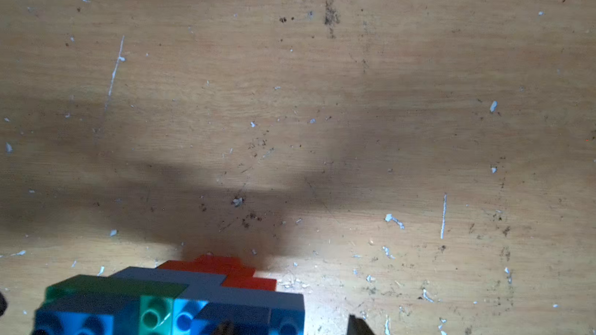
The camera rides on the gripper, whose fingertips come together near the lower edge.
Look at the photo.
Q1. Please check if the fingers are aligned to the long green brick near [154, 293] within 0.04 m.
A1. no

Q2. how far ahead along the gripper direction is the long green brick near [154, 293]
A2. The long green brick near [154, 293] is 2 cm ahead.

